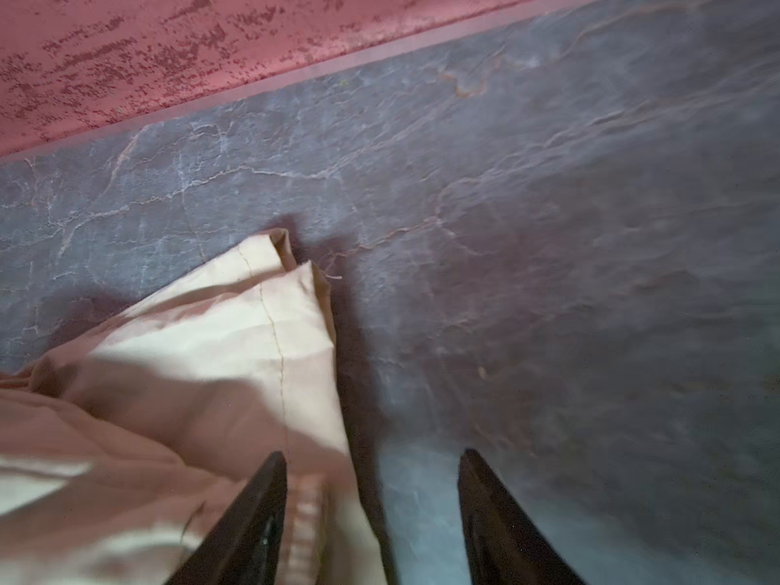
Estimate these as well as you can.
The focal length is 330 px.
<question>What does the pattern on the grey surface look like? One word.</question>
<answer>Marble</answer>
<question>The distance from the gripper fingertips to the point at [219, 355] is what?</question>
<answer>9.7 cm</answer>
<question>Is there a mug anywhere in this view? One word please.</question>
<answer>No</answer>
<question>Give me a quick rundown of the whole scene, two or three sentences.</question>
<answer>A crumpled piece of cream or beige fabric with a visible stitched seam lies at the lower left on a dark grey, marble-patterned surface. A worn pinkish-red strip runs along the top left edge. Two black gripper fingers come in from the bottom, one of them in front of the fabric.</answer>
